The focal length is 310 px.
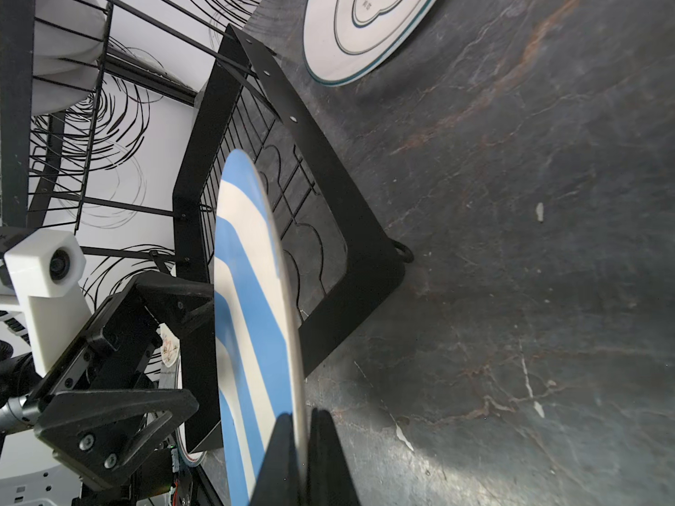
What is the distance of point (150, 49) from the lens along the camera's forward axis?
0.696 meters

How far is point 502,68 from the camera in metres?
0.193

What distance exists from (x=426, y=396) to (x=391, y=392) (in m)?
0.027

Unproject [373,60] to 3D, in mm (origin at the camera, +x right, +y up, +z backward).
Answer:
(26, 137, -240)

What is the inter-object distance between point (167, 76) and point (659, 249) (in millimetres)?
961

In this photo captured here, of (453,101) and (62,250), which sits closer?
(62,250)

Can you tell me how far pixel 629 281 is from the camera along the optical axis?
0.143 m

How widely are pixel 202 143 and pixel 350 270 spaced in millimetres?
435

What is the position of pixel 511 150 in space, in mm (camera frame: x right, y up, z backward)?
(95, 53, -183)

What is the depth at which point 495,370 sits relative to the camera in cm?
17.6

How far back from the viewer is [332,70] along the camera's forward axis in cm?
28.9

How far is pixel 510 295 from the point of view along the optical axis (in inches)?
6.89

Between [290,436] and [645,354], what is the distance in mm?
145

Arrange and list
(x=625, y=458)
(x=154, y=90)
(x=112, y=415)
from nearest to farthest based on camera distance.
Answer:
(x=625, y=458)
(x=112, y=415)
(x=154, y=90)

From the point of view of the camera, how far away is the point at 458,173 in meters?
0.205

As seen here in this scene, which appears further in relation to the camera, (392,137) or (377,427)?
(392,137)

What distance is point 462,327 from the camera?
192 mm
